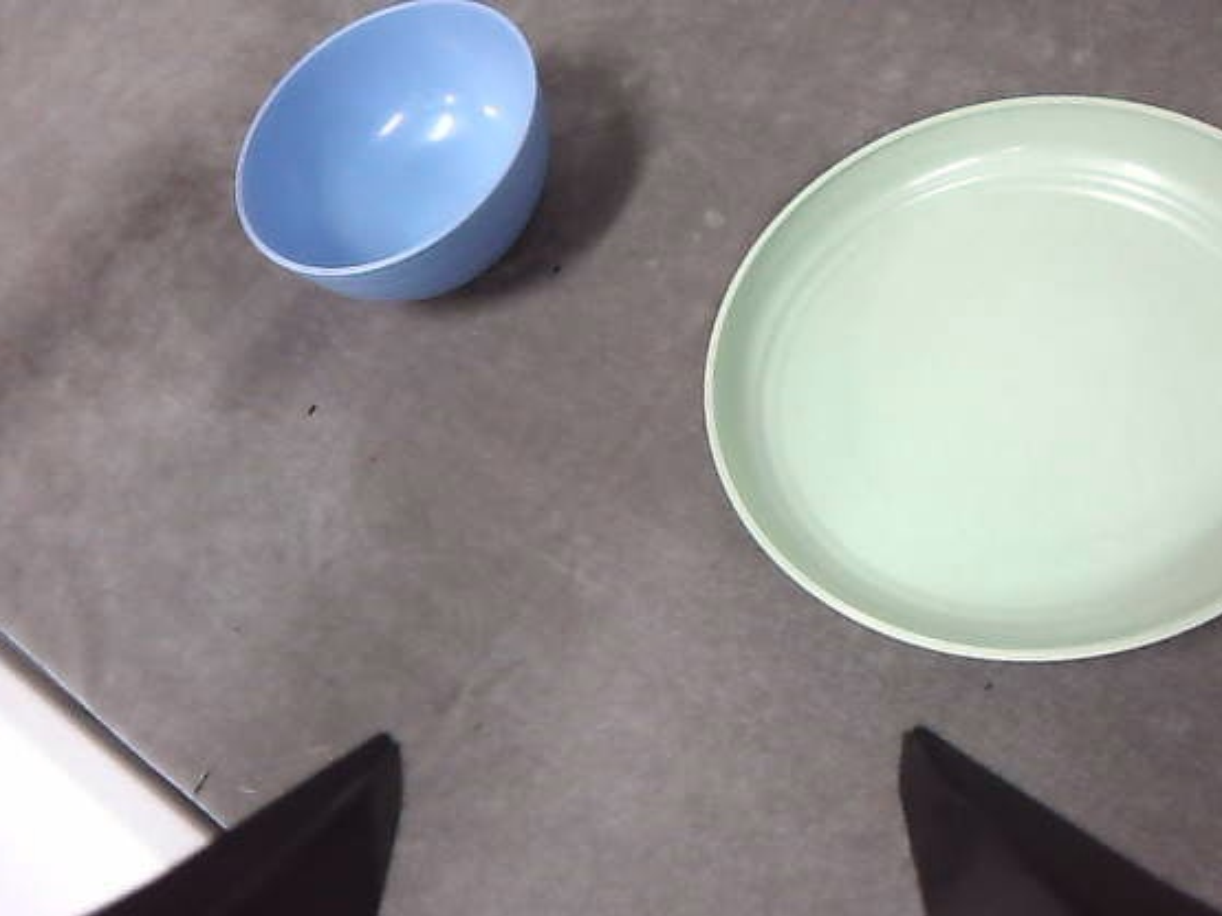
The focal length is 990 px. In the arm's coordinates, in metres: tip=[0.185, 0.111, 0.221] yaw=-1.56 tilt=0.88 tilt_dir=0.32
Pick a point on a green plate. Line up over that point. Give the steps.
Green plate: at (1027, 375)
Where the gripper would land: (878, 907)
Gap right in the picture ≈ 0.066 m
Gap up in the picture ≈ 0.167 m
Picture right, in the arm's axes = (cos(yaw), sin(yaw)) = (cos(-1.56), sin(-1.56)) = (0.011, -1.000)
Picture up, in the arm's axes = (-sin(yaw), cos(yaw)) = (1.000, 0.011)
Move = gap right × picture right + gap up × picture up = 0.066 × (0.011, -1.000) + 0.167 × (1.000, 0.011) = (0.168, -0.064) m
Goal = tip + move = (0.185, 0.111) + (0.168, -0.064) = (0.353, 0.047) m
Distance to move = √(0.168² + (-0.064)²) = 0.180 m
Lined up to begin with (within 0.02 m)? 0.180 ≥ 0.02, so no
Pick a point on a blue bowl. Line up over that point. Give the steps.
Blue bowl: at (395, 148)
Where the gripper would land: (878, 907)
Gap right in the picture ≈ -0.182 m
Gap up in the picture ≈ 0.320 m
Picture right, in the arm's axes = (cos(yaw), sin(yaw)) = (cos(-1.56), sin(-1.56)) = (0.011, -1.000)
Picture up, in the arm's axes = (-sin(yaw), cos(yaw)) = (1.000, 0.011)
Move = gap right × picture right + gap up × picture up = -0.182 × (0.011, -1.000) + 0.320 × (1.000, 0.011) = (0.318, 0.186) m
Goal = tip + move = (0.185, 0.111) + (0.318, 0.186) = (0.503, 0.297) m
Distance to move = √(0.318² + 0.186²) = 0.368 m
Lined up to begin with (within 0.02 m)? 0.368 ≥ 0.02, so no
